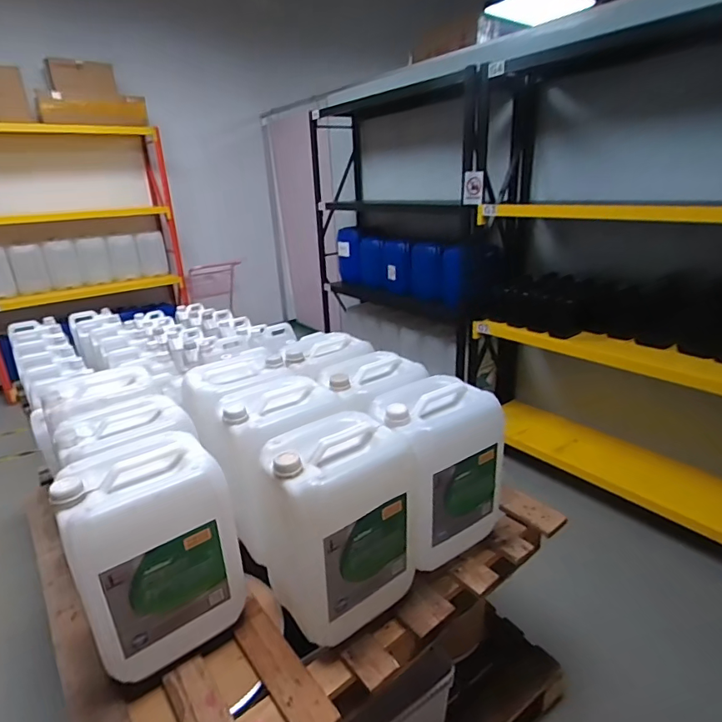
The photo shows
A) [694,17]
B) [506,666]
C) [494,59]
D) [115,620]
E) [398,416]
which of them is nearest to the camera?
[115,620]

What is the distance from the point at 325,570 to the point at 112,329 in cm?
175.6

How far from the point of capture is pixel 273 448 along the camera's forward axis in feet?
3.025

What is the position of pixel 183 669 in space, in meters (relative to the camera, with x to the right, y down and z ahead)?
(-0.344, 0.601, 0.907)

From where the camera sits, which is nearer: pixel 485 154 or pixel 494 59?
pixel 494 59

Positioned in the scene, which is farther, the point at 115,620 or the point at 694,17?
the point at 694,17

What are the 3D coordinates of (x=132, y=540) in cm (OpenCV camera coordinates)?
(-39.1, 30.7, 79.6)

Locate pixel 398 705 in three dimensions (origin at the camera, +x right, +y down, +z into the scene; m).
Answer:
(0.095, 0.879, 1.189)

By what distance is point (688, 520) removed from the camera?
2053 millimetres

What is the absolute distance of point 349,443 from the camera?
976mm

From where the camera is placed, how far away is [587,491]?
95.94 inches

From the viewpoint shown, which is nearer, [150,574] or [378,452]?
[150,574]

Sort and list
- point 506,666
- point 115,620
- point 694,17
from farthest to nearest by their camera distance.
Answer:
point 694,17 → point 506,666 → point 115,620

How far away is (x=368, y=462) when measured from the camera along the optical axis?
94.7 cm

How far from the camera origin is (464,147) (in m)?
2.432

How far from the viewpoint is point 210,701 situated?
0.855 meters

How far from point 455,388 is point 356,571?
484 mm

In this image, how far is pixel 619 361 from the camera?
208.6 centimetres

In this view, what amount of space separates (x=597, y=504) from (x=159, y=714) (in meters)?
2.236

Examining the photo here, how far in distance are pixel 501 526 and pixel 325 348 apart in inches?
28.85

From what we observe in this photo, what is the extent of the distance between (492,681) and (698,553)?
1.292m

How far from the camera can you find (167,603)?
845 millimetres

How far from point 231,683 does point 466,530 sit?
1.963 ft
